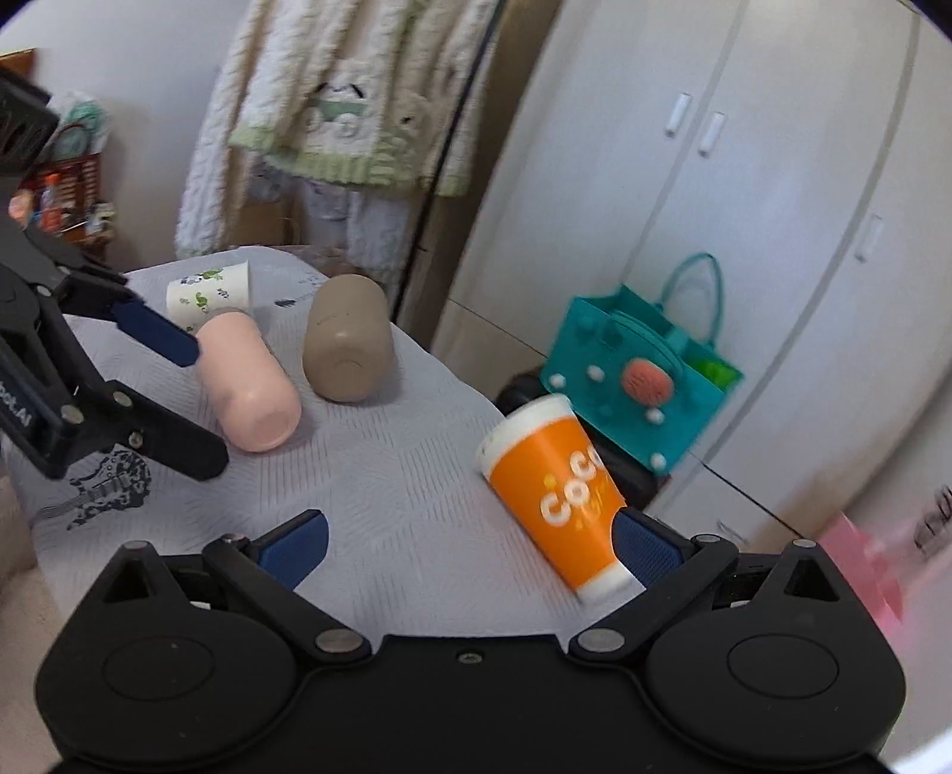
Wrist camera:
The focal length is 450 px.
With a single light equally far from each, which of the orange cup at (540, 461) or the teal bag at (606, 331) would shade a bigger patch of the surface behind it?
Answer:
The teal bag
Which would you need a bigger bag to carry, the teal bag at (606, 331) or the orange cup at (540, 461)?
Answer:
The teal bag
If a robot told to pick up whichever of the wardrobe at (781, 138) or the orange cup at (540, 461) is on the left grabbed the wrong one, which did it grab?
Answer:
The wardrobe
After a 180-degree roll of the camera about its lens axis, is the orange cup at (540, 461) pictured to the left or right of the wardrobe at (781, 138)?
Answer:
Right
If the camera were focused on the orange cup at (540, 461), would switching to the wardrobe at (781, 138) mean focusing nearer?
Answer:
No
